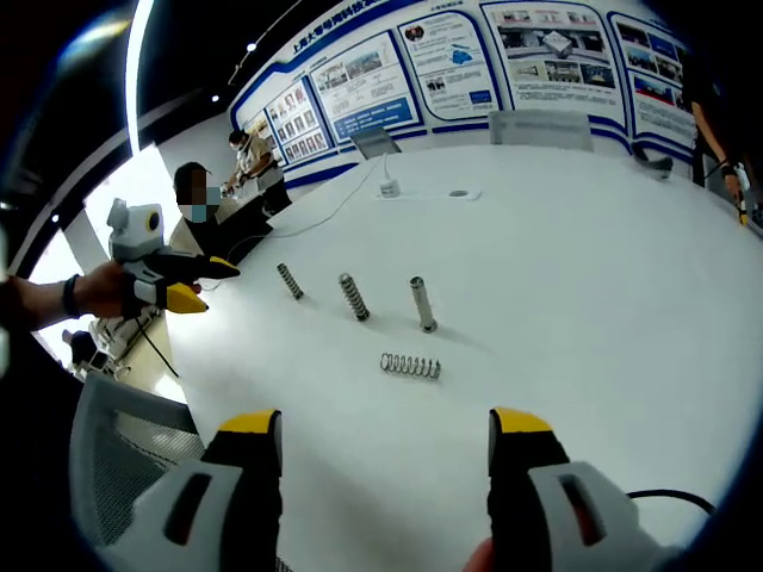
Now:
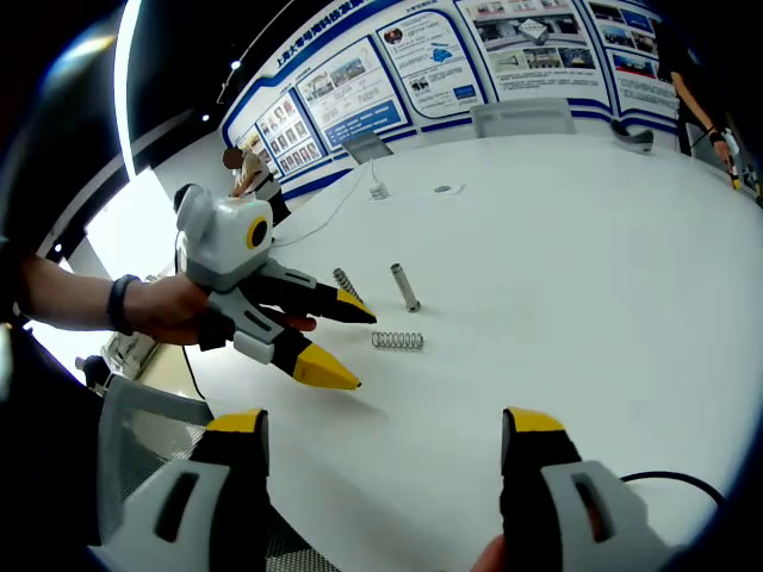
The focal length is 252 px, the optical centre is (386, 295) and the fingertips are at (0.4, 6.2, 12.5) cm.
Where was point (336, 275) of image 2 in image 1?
[343, 282]
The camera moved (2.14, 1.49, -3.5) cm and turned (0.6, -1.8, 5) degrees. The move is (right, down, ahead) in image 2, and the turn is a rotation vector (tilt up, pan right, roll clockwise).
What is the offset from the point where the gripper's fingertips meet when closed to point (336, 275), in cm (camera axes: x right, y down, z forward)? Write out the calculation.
In image 1: (343, 282)
Lens distortion: small
Without the rotation = (343, 282) rotated by (-0.6, 1.8, -5) degrees = (350, 288)
Disparity in x = 350 - 336 = 14 px
Pixels from centre = 350 - 386 = -36 px
Depth = (focal length * move right - pixels from centre * move ahead) / disparity = (252 * 2.14 - (-36) * (-3.5)) / 14 = (539.28 - 126) / 14 = 413.28 / 14 = 29.5 cm
Right of the camera = (x - centre x) * depth / focal length = (336 - 386) * 29.5 / 252 = -5.9 cm
Down from the camera = (y - centre y) * depth / focal length = (275 - 295) * 29.5 / 252 = -2.3 cm
From the fingertips = (right, down, depth) - fingertips = (-5.9, -2.3, 29.5) - (0.4, 6.2, 12.5) = (-6.3, -8.5, 17.0) cm
Between the fingers? no
